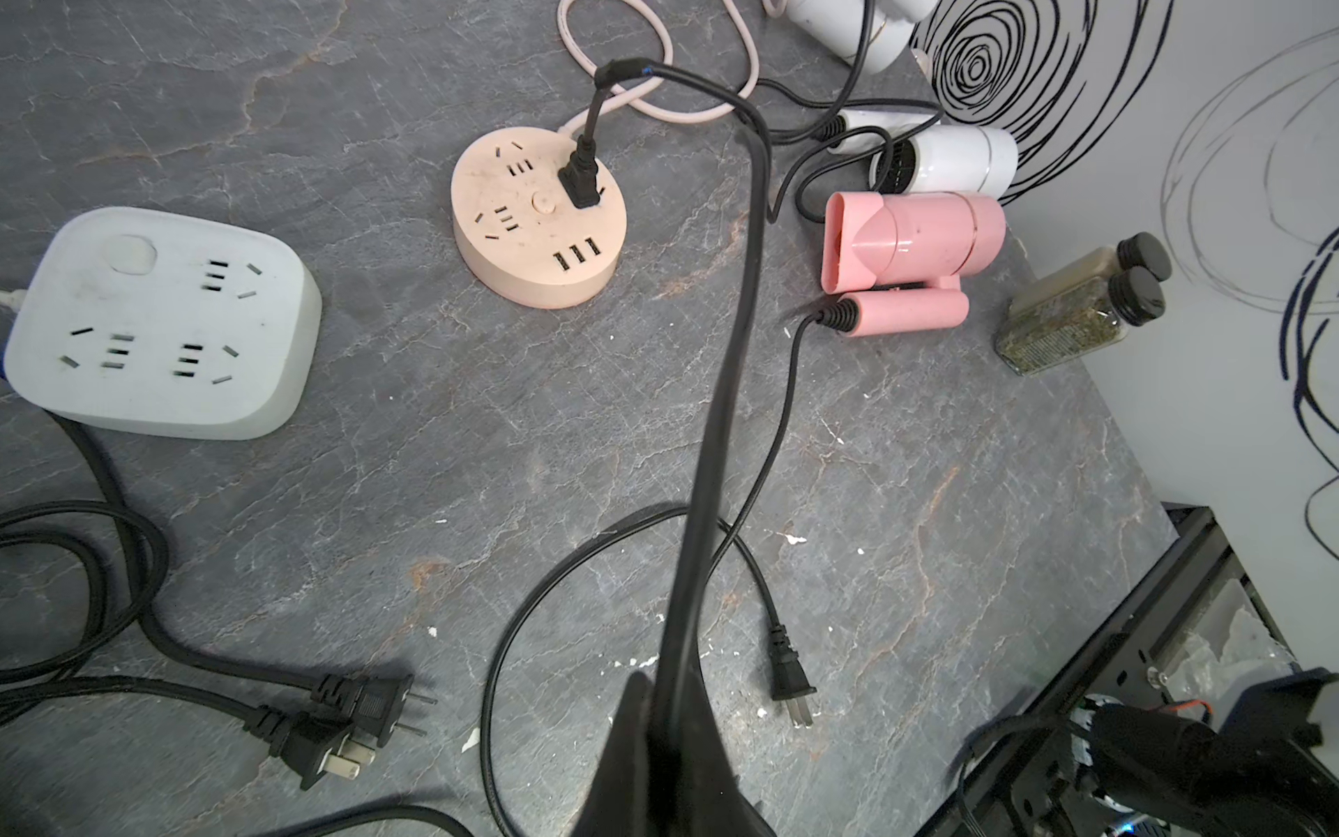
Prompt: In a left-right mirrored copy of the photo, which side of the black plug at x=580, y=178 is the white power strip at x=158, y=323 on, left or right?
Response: right

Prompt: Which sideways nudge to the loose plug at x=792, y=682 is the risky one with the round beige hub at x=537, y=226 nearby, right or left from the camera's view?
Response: left

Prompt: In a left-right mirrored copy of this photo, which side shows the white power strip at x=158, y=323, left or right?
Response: right

